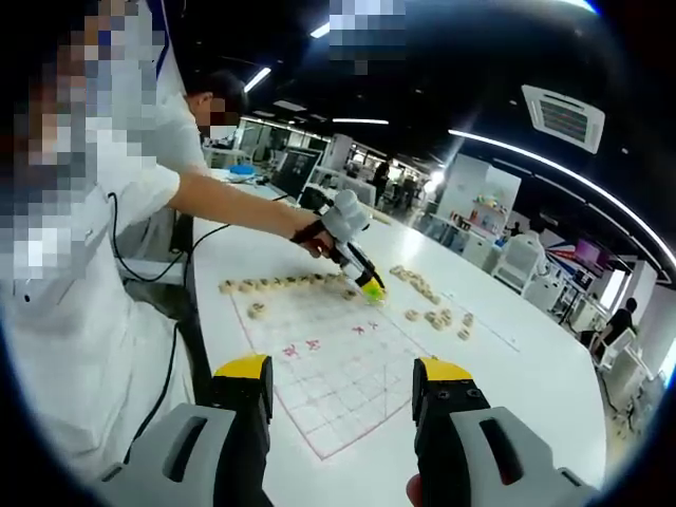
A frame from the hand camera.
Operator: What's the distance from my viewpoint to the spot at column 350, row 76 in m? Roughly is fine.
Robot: 2.8 m
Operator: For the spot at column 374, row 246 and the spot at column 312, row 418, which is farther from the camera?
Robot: the spot at column 374, row 246
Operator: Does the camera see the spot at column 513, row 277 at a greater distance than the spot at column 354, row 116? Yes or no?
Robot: no
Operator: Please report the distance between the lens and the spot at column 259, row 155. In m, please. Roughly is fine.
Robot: 4.8 m
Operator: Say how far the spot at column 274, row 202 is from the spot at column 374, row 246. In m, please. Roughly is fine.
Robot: 0.5 m
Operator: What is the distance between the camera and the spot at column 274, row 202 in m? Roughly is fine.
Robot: 0.4 m
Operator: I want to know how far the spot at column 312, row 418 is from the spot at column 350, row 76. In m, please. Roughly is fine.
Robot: 4.2 m
